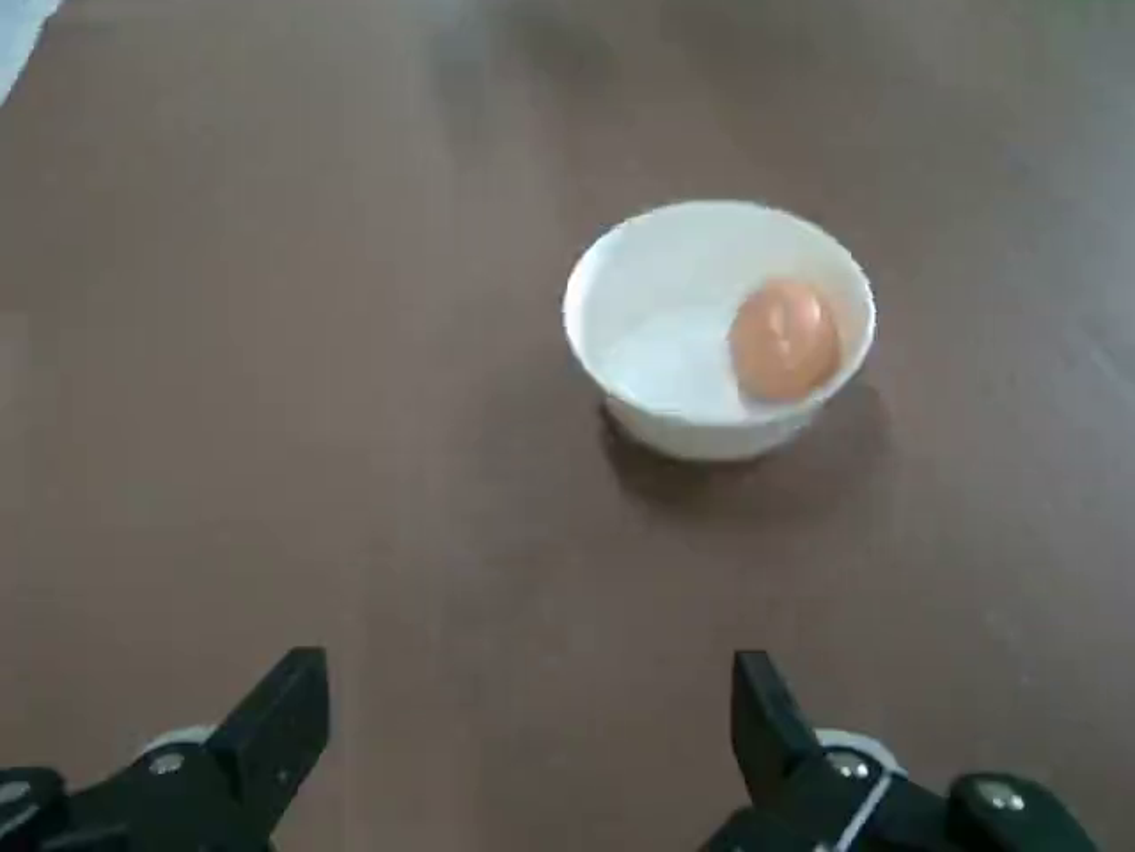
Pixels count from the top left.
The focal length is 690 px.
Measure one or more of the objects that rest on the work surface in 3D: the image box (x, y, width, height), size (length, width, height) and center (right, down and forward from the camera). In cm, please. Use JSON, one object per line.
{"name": "white bowl", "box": [562, 201, 314, 259], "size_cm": [11.6, 10.1, 5.1], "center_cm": [6.1, -3.6, 28.4]}

